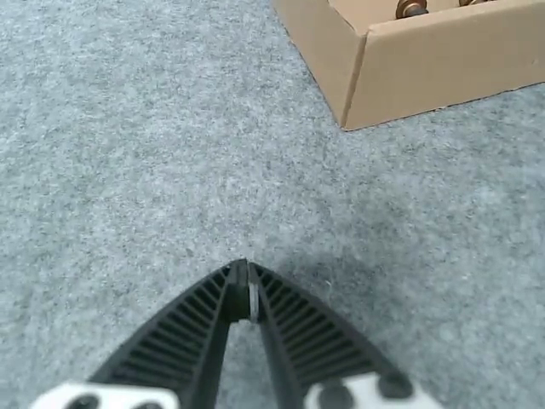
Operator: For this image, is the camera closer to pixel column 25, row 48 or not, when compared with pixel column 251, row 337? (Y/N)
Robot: N.
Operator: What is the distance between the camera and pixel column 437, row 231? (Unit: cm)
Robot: 19.8
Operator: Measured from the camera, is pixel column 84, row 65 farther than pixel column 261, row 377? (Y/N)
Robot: Y.
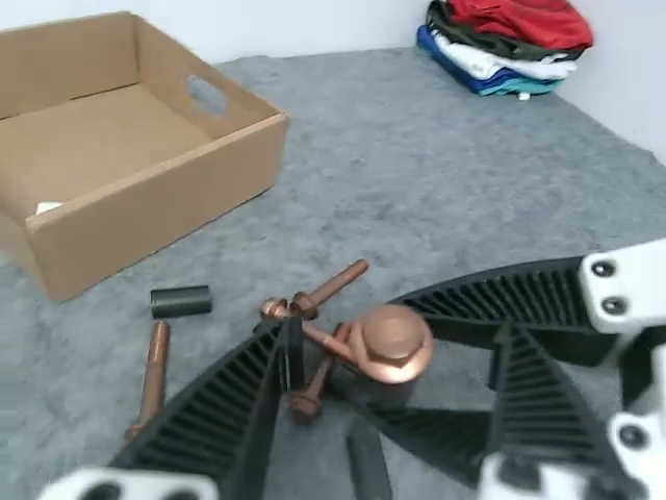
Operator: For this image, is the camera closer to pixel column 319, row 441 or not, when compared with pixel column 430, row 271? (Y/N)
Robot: Y.
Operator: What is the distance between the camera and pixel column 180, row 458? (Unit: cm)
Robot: 8.3
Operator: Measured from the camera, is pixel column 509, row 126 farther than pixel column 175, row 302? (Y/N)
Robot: Y.
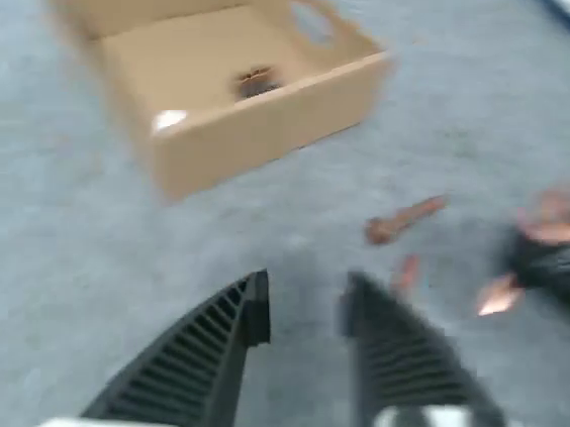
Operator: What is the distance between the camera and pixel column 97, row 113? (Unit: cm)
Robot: 34.2
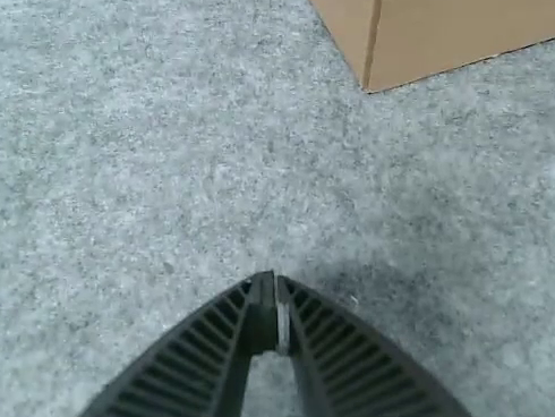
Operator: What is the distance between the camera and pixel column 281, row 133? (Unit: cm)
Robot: 21.9
